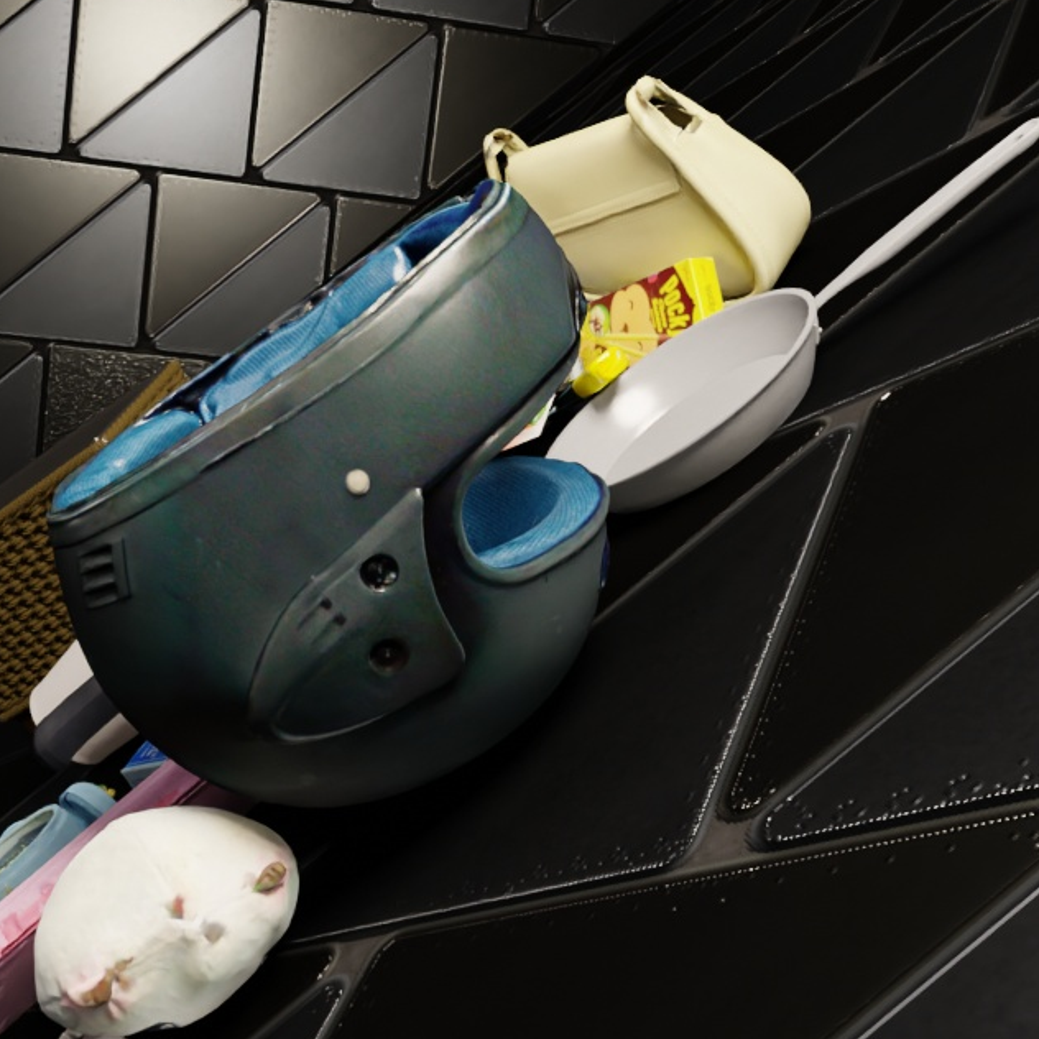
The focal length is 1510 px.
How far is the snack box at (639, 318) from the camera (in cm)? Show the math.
Edge pixels: (573, 373), (718, 276)
Actual span ≈ 12.9 cm
Span in pixels = √((718 − 573)² + (373 − 276)²) = 174 px
Distance = focal length × actual span / span in pixels = 1510 × 12.9 / 174 = 111.9 cm
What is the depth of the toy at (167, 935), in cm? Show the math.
Edge pixels: (39, 921), (290, 921)
Actual span ≈ 12.8 cm
Span in pixels = 290 − 39 = 251 px
Distance = focal length × actual span / span in pixels = 1510 × 12.8 / 251 = 77.0 cm
